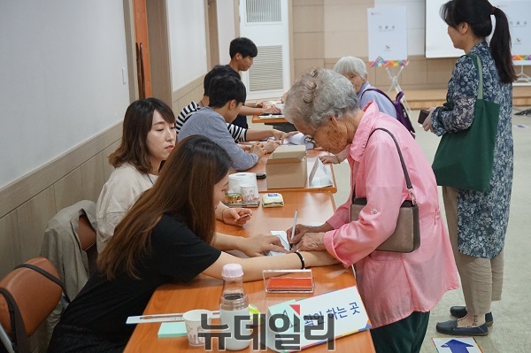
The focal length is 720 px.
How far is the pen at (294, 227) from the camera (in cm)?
254.4
